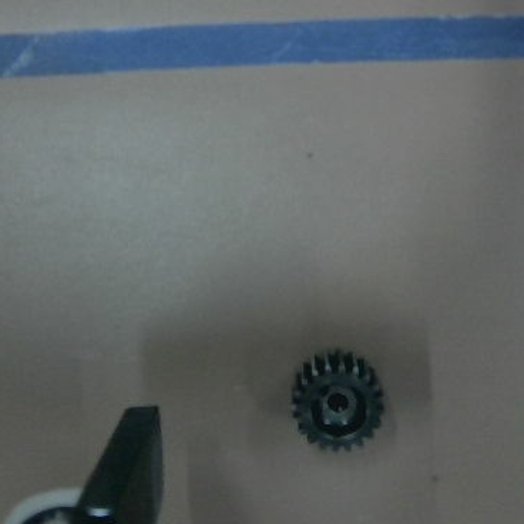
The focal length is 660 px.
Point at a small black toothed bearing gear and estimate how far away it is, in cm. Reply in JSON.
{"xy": [336, 396], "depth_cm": 16.0}
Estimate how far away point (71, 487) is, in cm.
16.7
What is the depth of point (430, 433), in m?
0.166
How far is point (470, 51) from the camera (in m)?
0.156
